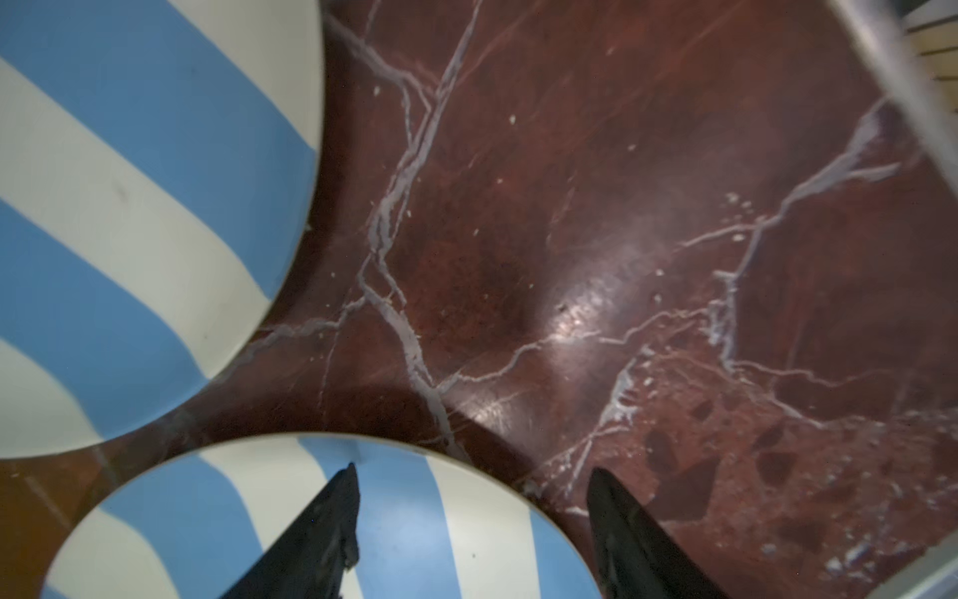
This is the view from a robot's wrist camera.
Find the left/right offset of the plate at x=161, y=101 relative to the tips of the gripper. (Unit: inches) Number only. Use signs: + is right. -3
Vertical misalignment, gripper frame, to the plate at x=161, y=101: how much and which way? (Unit: inches) Number only. Use signs: + is up. 4
